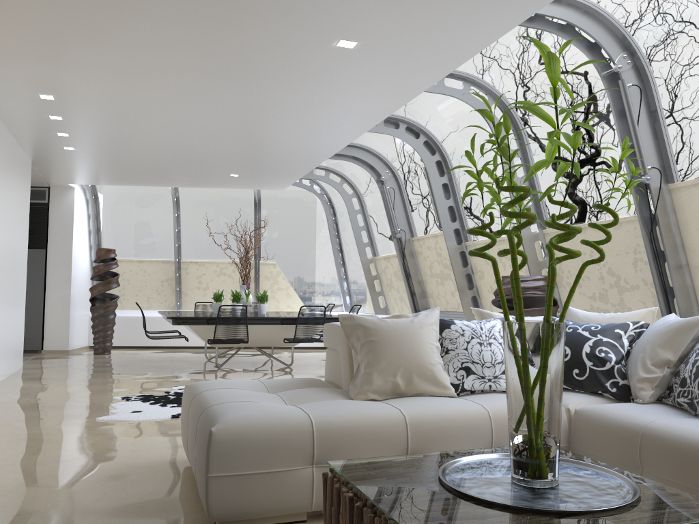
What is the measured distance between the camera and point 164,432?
4499 millimetres

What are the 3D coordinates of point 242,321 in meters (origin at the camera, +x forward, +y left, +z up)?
(7.76, 1.37, -0.76)

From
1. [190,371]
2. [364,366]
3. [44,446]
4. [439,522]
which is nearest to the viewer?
[439,522]

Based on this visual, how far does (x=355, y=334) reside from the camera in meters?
3.46

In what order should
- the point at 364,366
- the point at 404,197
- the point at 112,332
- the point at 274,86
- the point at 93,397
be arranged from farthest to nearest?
the point at 112,332
the point at 404,197
the point at 93,397
the point at 274,86
the point at 364,366

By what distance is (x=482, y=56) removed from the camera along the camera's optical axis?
5579 millimetres

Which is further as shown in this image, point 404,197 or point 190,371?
point 404,197

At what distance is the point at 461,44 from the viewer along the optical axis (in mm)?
4495

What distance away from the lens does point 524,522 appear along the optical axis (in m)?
1.60

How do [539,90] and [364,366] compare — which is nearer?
[364,366]

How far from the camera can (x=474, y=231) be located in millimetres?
2059

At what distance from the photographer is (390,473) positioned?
6.68 ft

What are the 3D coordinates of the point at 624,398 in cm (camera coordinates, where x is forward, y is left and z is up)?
(328, -149, -74)

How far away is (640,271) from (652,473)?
115 inches

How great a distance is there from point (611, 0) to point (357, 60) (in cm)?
191

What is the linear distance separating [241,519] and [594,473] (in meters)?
1.46

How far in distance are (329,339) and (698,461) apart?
2.19m

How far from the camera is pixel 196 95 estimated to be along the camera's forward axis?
571 centimetres

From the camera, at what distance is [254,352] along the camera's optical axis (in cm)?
1111

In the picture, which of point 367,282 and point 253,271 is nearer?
point 367,282

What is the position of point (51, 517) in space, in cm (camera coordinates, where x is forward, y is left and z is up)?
(275, 135, -116)

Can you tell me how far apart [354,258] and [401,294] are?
1.98 m

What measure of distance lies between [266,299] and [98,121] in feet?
11.8
